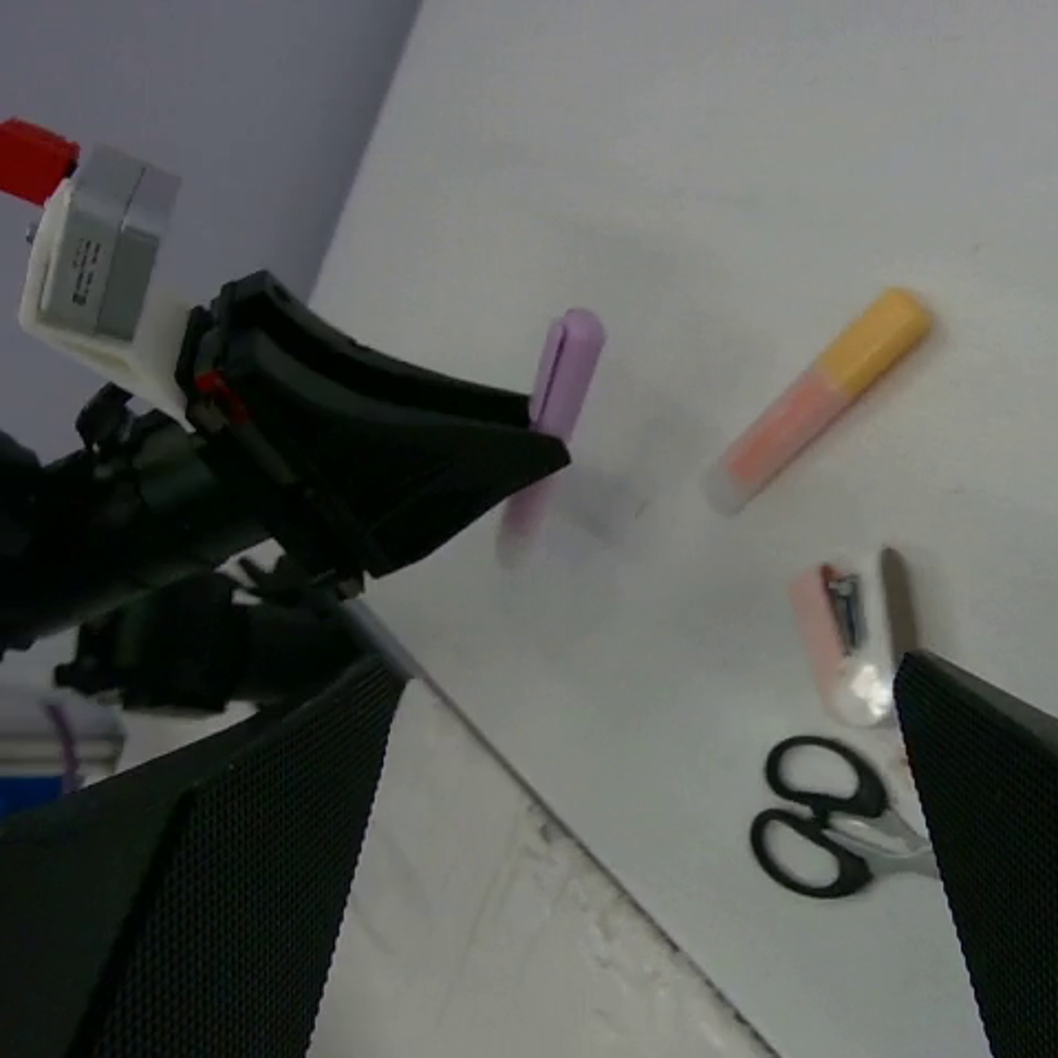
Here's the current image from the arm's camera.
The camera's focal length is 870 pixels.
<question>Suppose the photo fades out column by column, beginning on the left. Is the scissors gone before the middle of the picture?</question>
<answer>No</answer>
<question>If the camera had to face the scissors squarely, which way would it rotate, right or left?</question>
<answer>Right</answer>
